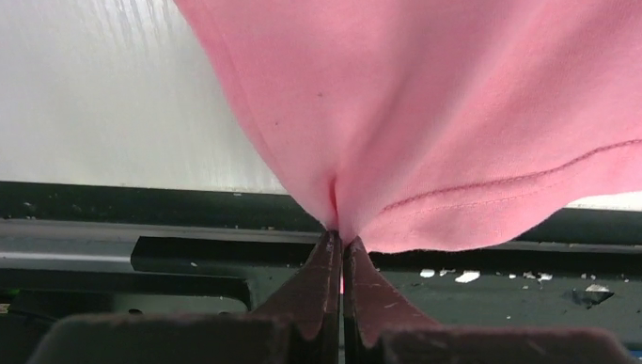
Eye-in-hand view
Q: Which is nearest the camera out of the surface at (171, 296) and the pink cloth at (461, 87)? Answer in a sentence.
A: Of the surface at (171, 296) and the pink cloth at (461, 87), the lower depth value goes to the pink cloth at (461, 87).
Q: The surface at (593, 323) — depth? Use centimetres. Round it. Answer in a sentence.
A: The z-distance from the camera to the surface at (593, 323) is 20 centimetres.
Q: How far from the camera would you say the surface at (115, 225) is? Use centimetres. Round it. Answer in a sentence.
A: The depth of the surface at (115, 225) is 18 centimetres.
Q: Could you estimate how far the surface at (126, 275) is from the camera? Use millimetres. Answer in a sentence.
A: The z-distance from the camera to the surface at (126, 275) is 181 millimetres.
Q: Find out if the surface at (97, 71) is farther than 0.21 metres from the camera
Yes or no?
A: No
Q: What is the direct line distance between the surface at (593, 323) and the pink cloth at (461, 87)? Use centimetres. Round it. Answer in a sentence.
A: The surface at (593, 323) and the pink cloth at (461, 87) sit about 17 centimetres from each other.
